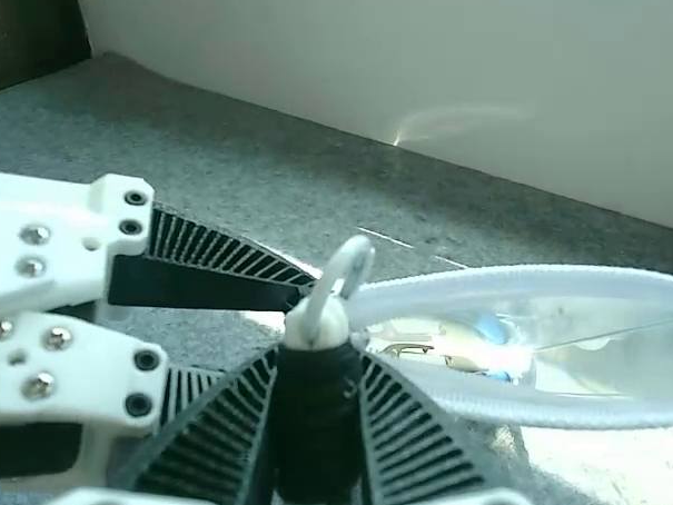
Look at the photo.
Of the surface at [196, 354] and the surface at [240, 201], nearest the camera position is the surface at [196, 354].
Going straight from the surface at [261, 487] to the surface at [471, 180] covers 45 centimetres.
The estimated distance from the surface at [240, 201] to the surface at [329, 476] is 38 centimetres.
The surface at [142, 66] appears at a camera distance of 66 centimetres.
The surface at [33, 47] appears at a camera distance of 63 centimetres.
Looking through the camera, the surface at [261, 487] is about 10 centimetres away.
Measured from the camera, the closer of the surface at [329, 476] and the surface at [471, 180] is the surface at [329, 476].
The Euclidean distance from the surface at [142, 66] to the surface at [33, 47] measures 13 centimetres.
